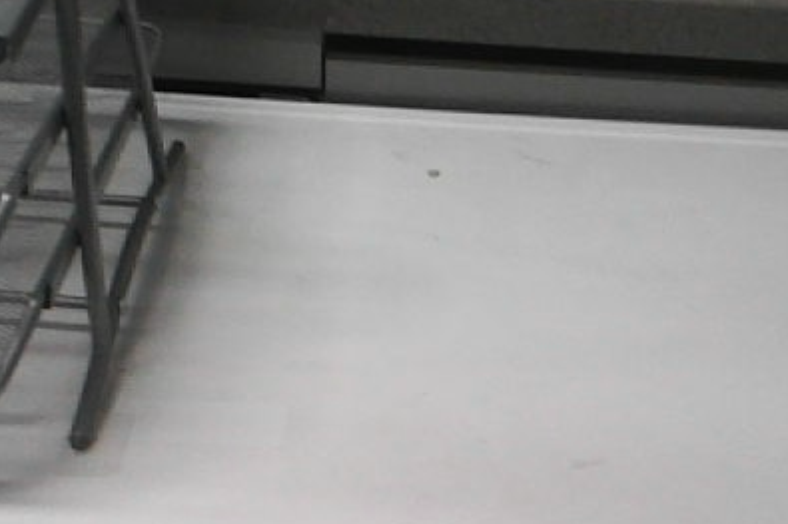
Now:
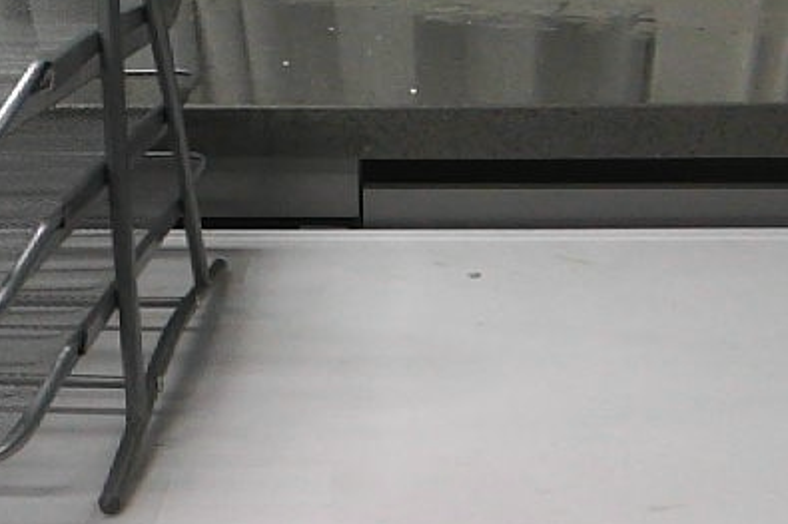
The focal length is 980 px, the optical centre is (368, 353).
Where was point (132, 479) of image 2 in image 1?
[99, 412]
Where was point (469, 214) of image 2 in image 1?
[433, 94]
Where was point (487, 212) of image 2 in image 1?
[451, 93]
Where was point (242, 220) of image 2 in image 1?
[202, 83]
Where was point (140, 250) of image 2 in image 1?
[100, 167]
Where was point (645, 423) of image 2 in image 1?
[580, 363]
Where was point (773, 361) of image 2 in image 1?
[706, 295]
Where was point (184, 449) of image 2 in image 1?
[148, 376]
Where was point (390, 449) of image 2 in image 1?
[342, 384]
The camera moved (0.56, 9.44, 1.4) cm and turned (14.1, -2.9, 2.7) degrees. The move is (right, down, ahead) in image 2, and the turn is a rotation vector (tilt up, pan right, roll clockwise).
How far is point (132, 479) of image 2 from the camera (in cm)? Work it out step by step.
Same point in image 1: (99, 412)
Lens distortion: small
Corrected for the turn = (99, 412) rotated by (-14.1, 2.9, -2.7) degrees = (149, 673)
Disparity in y = 673 − 479 = 194 px
Pixels from centre = 673 − 353 = 320 px
Depth = (focal length × move down − pixels from centre × move ahead) ÷ disparity = (980 × 9.44 − 320 × 1.4) ÷ 194 = (9251.2 − 448) ÷ 194 = 8803.2 ÷ 194 = 45.4 cm
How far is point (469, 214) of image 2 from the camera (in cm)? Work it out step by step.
Same point in image 1: (433, 94)
Lens distortion: small
Corrected for the turn = (433, 94) rotated by (-14.1, 2.9, -2.7) degrees = (474, 337)
Disparity in y = 337 − 214 = 123 px
Pixels from centre = 337 − 353 = -16 px
Depth = (focal length × move down − pixels from centre × move ahead) ÷ disparity = (980 × 9.44 − (-16) × 1.4) ÷ 123 = (9251.2 − (-22.4)) ÷ 123 = 9273.6 ÷ 123 = 75.4 cm
